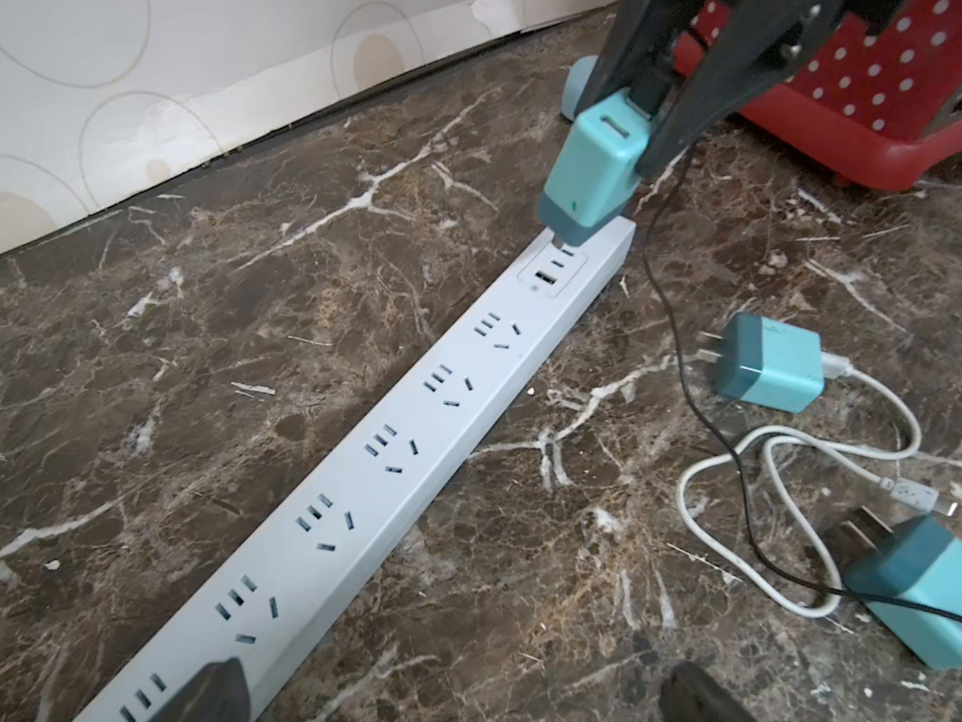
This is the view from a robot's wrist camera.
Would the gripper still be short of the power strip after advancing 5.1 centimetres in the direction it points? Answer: yes
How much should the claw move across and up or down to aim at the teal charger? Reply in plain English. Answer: Slide 5.3 centimetres right and 7.7 centimetres up.
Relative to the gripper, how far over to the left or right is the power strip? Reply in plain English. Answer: Something like 3.9 centimetres left.
